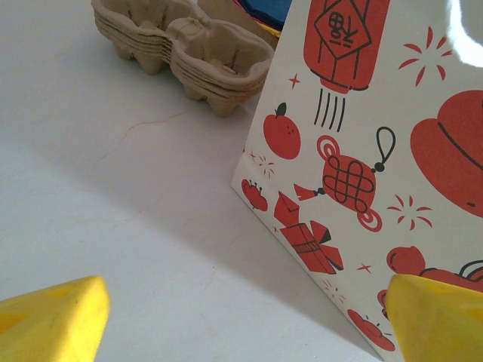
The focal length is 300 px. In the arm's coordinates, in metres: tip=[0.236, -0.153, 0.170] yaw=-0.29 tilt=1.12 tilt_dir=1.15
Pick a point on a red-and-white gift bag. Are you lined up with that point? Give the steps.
Red-and-white gift bag: pixel (359, 170)
Where the gripper would land if lowered vertically: (191, 355)
Error right in the image ≈ 0.072 m
Error up in the image ≈ 0.078 m
Image right, in the arm's axes = (cos(yaw), sin(yaw)) = (cos(-0.29), sin(-0.29)) = (0.958, -0.286)
Image up, in the arm's axes = (-sin(yaw), cos(yaw)) = (0.286, 0.958)
Move = error right × image right + error up × image up = 0.072 × (0.958, -0.286) + 0.078 × (0.286, 0.958) = (0.091, 0.054) m
New position = tip + move = (0.236, -0.153) + (0.091, 0.054) = (0.327, -0.099) m
Distance to move = √(0.091² + 0.054²) = 0.106 m
Lined up (within 0.02 m)? 0.106 ≥ 0.02, so no
